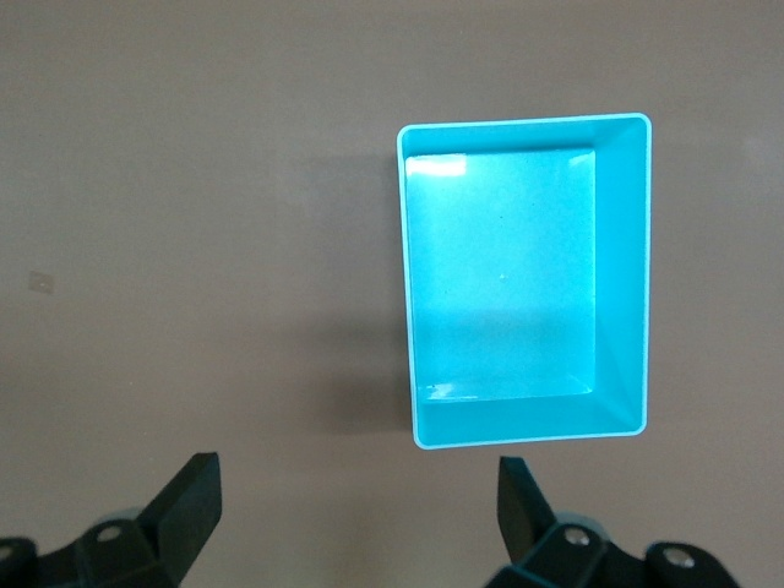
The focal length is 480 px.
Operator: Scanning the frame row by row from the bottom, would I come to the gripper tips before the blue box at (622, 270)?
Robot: Yes
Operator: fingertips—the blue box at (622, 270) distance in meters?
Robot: Around 0.446 metres
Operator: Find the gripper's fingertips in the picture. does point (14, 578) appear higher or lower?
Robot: Lower
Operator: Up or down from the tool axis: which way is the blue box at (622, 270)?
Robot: Up
